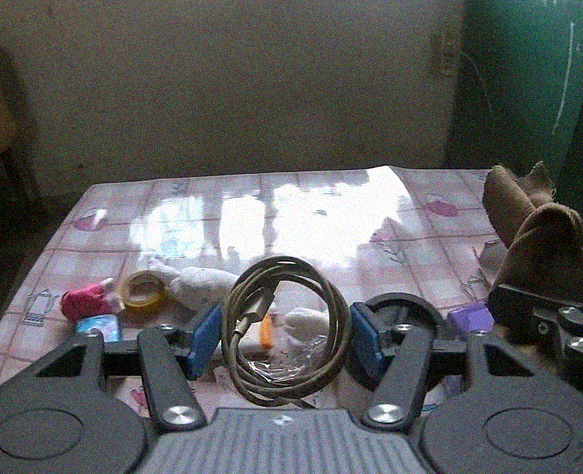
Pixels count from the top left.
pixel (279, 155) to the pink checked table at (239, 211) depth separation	689 millimetres.
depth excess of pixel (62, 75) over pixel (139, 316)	527 millimetres.
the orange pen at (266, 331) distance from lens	354 millimetres.
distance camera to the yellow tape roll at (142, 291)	416 millimetres.
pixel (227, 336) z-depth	138 millimetres.
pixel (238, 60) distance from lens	1010 millimetres.
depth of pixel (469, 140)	1120 millimetres.
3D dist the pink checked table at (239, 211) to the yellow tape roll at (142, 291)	203 millimetres.
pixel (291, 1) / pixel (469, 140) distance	776 millimetres.
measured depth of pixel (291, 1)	907 millimetres.
